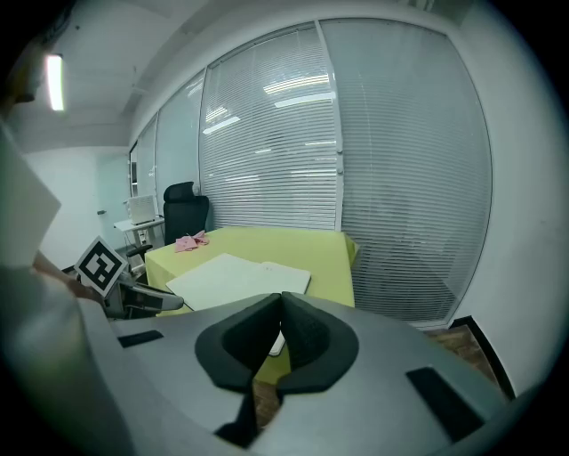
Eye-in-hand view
From where the picture was taken, point (360, 167) is about 60.3 centimeters away.
Comparing how far point (245, 126) and point (202, 264) are from the camera, the farther is point (245, 126).
Given point (191, 195) and point (201, 238), the farther one from the lens is point (191, 195).
